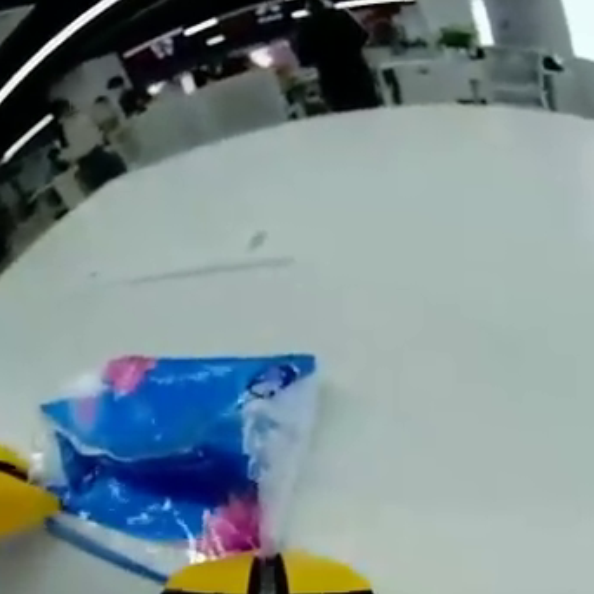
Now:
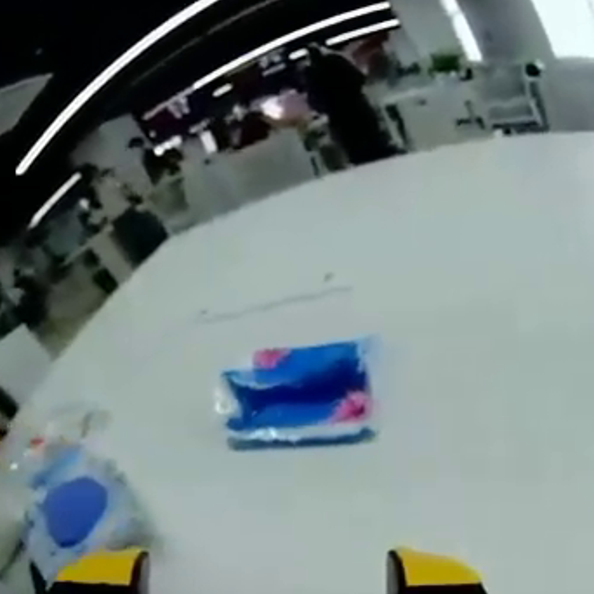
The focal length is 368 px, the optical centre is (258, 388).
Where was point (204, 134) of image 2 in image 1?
[184, 77]
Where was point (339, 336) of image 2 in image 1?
[246, 350]
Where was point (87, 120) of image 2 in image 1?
[65, 59]
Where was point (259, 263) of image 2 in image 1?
[183, 214]
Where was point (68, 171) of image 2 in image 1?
[44, 107]
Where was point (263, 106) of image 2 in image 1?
[251, 54]
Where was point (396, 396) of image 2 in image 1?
[320, 518]
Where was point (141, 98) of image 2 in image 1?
[124, 39]
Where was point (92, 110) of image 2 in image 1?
[75, 46]
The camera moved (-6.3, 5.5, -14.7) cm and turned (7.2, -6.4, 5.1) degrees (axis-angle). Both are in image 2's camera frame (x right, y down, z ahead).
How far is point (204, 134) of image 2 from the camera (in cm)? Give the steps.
Same point in image 1: (184, 77)
Lens distortion: too large to triangulate
Depth ≈ 298.8 cm
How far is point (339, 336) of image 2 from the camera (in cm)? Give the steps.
Same point in image 1: (246, 350)
Lens distortion: small
With the camera's turn undone = (246, 350) rotated by (-7.2, 6.4, -5.1) degrees = (286, 396)
Parallax in y = 396 − 336 = 60 px
Pixels from centre = 396 − 388 = 8 px
Depth = (focal length × move down − pixels from centre × move ahead) ÷ parallax = (368 × 5.5 − 8 × (-14.7)) ÷ 60 = (2024 − (-117.6)) ÷ 60 = 2141.6 ÷ 60 = 35.7 cm
